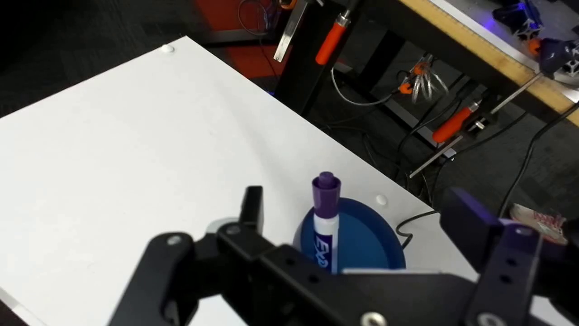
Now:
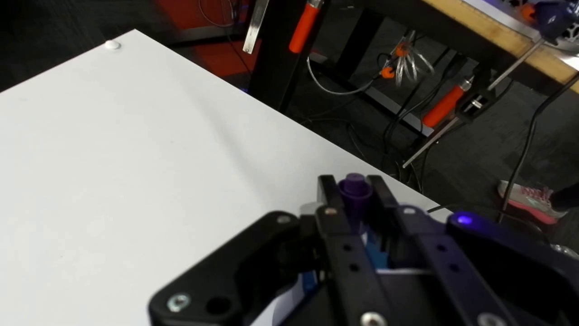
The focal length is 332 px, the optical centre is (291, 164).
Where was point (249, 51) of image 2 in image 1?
[279, 60]
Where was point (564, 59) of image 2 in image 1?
[563, 92]
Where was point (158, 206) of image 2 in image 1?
[197, 184]
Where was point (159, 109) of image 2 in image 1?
[202, 106]
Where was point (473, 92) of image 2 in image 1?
[477, 114]
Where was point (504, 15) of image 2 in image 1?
[510, 48]
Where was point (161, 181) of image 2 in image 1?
[200, 164]
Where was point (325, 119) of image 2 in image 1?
[343, 127]
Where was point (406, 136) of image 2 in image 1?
[422, 151]
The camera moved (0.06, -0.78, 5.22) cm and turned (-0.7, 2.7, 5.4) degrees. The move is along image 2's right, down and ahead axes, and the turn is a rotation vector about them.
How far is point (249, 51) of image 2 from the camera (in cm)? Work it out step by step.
In image 1: (279, 60)
Lens distortion: small
Corrected for the turn = (279, 60) rotated by (0.7, -2.7, -5.4) degrees = (253, 58)
Shift in y = 58 - 51 = 7 px, too small to triangulate
Estimated depth ≈ 54.5 cm
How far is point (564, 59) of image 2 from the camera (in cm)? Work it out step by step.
In image 1: (563, 92)
Lens distortion: small
Corrected for the turn = (563, 92) rotated by (0.7, -2.7, -5.4) degrees = (531, 67)
Shift in x = 531 - 564 = -33 px
Pixels from centre = 531 - 291 = 240 px
Depth = (focal length × move right - pixels from centre × move ahead) / shift = (332 × 0.06 - 240 × 5.22) / (-33) = (19.92 - 1252.8) / (-33) = -1232.88 / (-33) = 37.4 cm
